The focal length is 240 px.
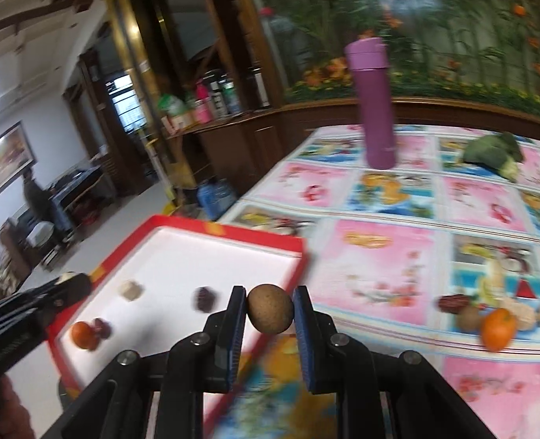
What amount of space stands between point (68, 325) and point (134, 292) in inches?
5.18

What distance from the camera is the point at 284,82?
1.31 metres

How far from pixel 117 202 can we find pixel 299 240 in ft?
12.88

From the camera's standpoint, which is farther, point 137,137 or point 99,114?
point 137,137

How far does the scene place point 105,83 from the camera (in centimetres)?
252.7

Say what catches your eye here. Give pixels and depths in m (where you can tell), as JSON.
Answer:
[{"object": "orange", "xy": [498, 328]}, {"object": "round brown fruit", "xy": [270, 309], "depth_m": 0.107}, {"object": "purple flask", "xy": [374, 103], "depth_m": 0.325}, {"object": "pale chunk", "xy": [131, 290], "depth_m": 0.244}]

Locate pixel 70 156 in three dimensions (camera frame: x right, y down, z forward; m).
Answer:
(-3.808, -1.286, 3.382)

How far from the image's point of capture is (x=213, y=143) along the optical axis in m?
1.60

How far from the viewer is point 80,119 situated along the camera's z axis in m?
3.27

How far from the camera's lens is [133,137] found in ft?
11.04

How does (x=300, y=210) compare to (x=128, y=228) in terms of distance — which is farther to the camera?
(x=128, y=228)

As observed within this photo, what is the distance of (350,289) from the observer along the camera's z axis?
0.21 m

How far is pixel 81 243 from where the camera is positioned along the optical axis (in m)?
2.56

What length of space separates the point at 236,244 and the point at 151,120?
2.15 meters

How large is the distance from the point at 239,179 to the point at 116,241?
162.0cm

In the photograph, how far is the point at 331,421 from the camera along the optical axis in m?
0.12

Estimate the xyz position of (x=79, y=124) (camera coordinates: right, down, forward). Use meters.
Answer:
(-3.597, -1.872, 3.296)

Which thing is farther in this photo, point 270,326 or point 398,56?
point 398,56
